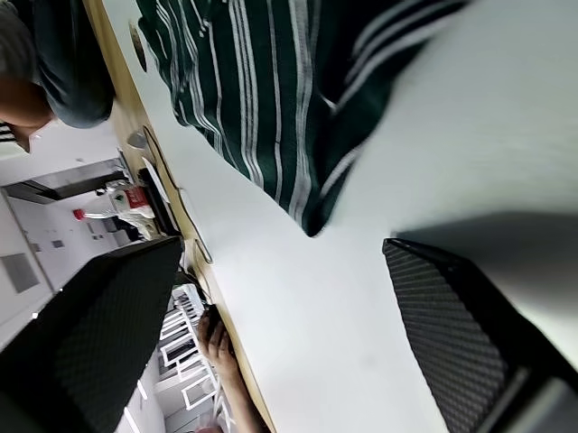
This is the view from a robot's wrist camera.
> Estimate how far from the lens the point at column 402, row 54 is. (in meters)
0.075
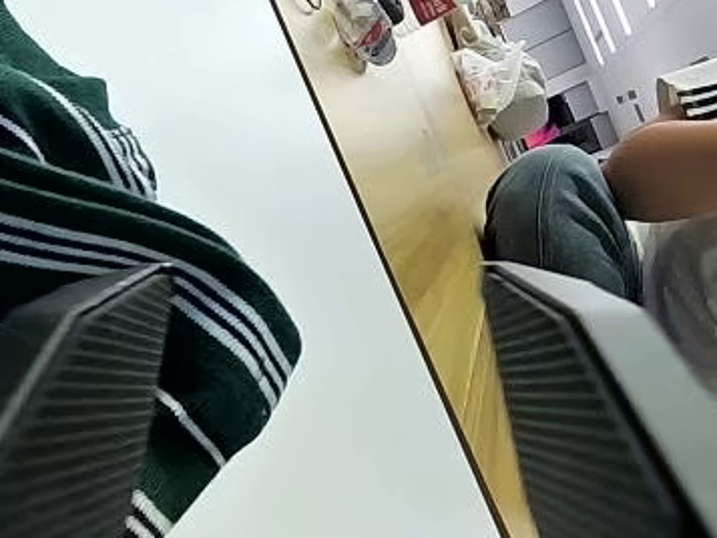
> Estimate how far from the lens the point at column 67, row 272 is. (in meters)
0.110
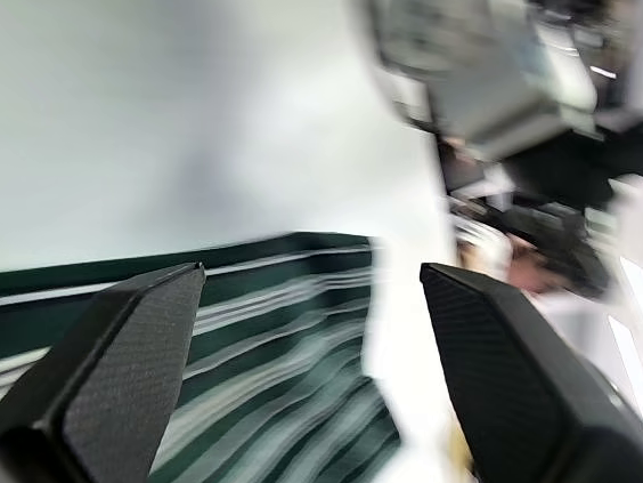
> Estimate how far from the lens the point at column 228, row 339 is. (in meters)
0.180
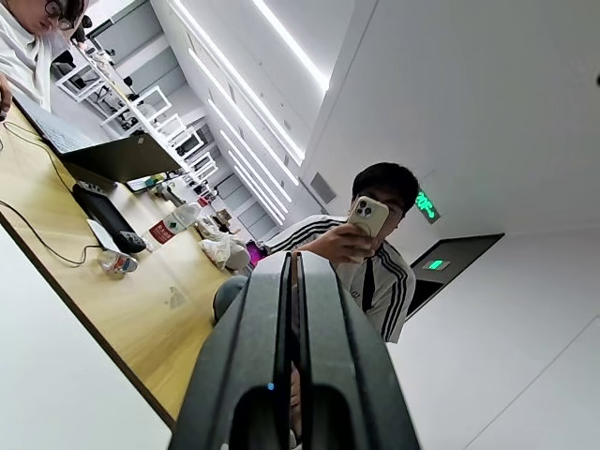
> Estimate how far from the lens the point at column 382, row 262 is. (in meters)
0.992
